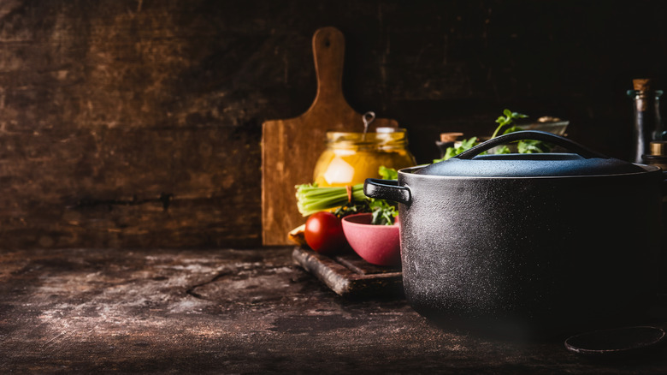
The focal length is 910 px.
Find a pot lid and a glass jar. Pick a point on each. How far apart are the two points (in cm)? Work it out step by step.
Pot lid: pixel (529, 161), depth ≈ 80.7 cm
Glass jar: pixel (361, 156), depth ≈ 124.1 cm
Gap in the image plane ≈ 13.7 cm
Depth gap = 124.1 - 80.7 = 43.4 cm
Total distance = √(gap in the image plane² + depth gap²) = √(13.7² + 43.4²) = 45.5 cm
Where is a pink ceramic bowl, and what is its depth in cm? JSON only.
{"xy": [373, 240], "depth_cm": 101.9}
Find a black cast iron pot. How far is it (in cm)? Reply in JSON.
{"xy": [528, 236], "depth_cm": 79.6}
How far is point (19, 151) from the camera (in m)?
1.45
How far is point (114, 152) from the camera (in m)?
1.44
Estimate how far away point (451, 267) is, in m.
0.82
